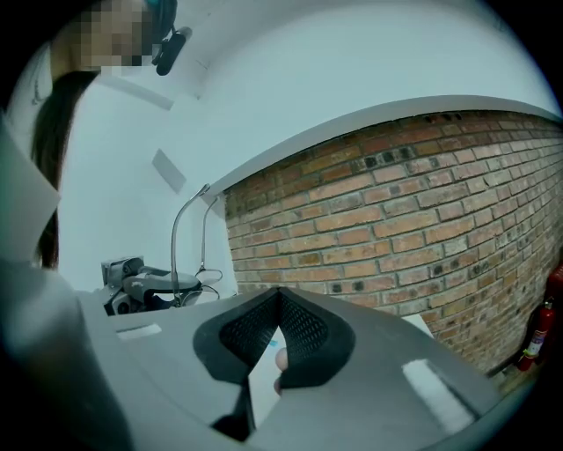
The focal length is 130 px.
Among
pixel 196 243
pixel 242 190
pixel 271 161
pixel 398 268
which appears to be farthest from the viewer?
pixel 242 190

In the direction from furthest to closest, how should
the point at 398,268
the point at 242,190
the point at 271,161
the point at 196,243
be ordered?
the point at 242,190, the point at 196,243, the point at 271,161, the point at 398,268

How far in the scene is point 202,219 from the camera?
61.8cm

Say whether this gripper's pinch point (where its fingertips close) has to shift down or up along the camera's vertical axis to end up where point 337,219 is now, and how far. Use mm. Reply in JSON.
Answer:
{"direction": "up", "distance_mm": 66}

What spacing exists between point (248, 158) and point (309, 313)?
1.627ft

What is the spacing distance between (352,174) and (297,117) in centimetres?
26.9

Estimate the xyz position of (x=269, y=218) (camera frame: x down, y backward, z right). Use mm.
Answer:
(-23, -575, -61)

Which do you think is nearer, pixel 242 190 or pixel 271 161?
pixel 271 161

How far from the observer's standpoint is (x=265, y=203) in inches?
23.23

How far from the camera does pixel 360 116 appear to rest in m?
0.316

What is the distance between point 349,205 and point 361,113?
303mm

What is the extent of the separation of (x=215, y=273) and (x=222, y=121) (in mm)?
751

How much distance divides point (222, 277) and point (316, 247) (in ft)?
1.624

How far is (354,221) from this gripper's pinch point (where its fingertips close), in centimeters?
40.5

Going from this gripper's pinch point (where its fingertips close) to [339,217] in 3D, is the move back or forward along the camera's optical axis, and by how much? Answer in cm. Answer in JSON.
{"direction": "forward", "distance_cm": 33.8}

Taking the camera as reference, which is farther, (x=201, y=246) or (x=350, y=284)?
(x=201, y=246)

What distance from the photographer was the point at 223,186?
60.2cm

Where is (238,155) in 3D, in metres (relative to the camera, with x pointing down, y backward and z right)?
(-0.261, -0.466, -0.172)

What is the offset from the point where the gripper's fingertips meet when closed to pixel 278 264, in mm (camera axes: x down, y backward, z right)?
(120, -435, -14)

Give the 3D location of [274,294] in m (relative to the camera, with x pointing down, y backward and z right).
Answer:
(0.055, -0.096, -0.007)

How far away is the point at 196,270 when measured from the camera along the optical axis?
1.764ft

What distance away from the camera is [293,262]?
512 mm

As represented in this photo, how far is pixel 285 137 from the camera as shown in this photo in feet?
1.259

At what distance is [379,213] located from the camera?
385 mm

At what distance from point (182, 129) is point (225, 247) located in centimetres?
74.7

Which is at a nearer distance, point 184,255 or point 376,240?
point 376,240

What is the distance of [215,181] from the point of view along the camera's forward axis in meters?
0.536
